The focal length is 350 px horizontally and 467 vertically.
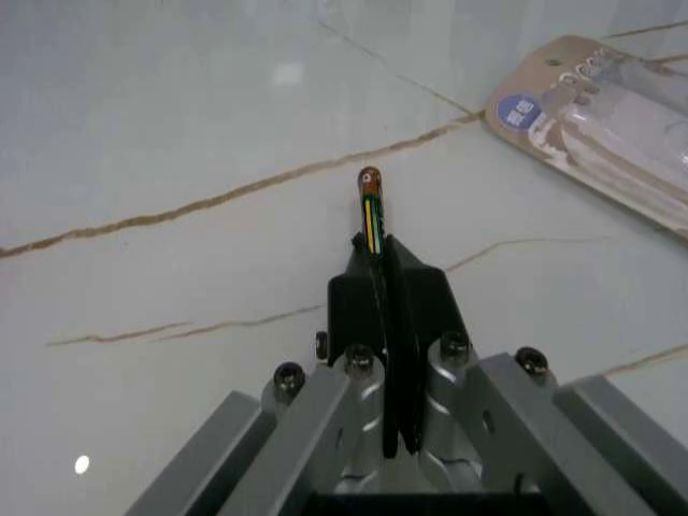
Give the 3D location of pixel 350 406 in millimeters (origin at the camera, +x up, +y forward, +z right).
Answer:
(-25, 80, 3)

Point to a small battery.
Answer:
(371, 199)

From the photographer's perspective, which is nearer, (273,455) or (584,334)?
(273,455)

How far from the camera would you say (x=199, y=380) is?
0.15 meters

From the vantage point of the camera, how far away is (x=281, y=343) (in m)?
0.16

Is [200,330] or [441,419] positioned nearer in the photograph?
[441,419]

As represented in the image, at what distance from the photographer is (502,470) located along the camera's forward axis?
0.07 metres

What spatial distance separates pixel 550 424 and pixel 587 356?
0.346 feet

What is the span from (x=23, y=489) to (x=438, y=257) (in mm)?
178

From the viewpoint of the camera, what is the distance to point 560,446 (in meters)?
0.06

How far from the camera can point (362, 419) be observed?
0.09m

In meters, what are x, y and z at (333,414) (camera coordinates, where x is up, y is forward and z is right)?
(-0.024, 0.072, -0.001)

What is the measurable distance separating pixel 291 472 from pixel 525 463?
4.5cm

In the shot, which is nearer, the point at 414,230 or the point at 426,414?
the point at 426,414

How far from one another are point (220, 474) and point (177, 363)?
9.7 cm

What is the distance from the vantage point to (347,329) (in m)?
0.10

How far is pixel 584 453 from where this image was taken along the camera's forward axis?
60 millimetres

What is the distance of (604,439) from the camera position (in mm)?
67
